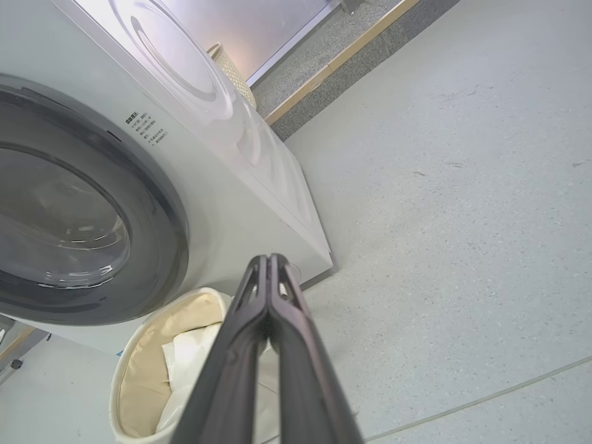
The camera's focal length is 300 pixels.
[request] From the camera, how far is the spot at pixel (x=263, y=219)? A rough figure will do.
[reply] 525 mm
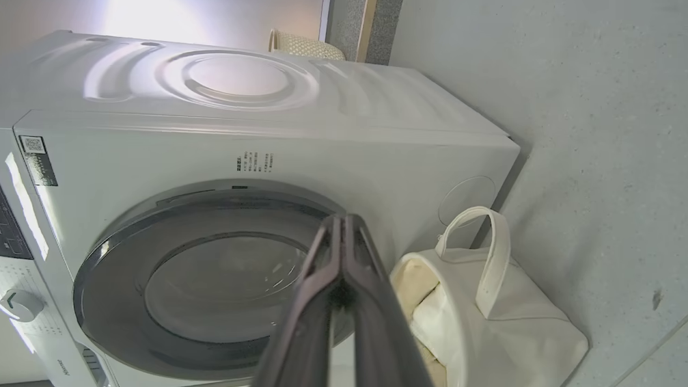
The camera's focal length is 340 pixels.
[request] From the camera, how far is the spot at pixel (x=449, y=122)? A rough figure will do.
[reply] 590 mm
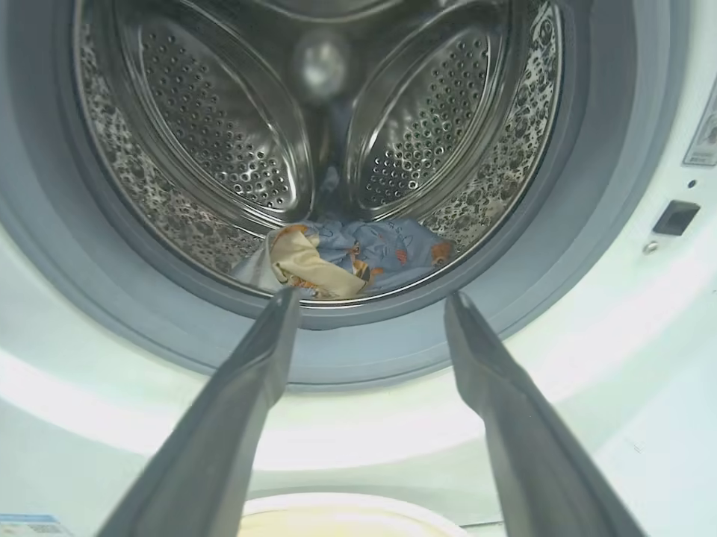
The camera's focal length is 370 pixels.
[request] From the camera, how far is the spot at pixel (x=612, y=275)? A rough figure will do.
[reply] 236 mm
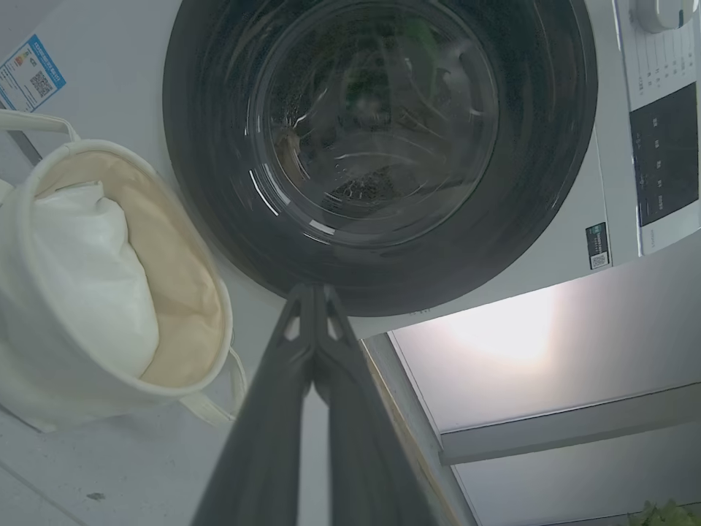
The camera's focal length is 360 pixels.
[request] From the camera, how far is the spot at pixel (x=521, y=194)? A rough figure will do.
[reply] 424 mm
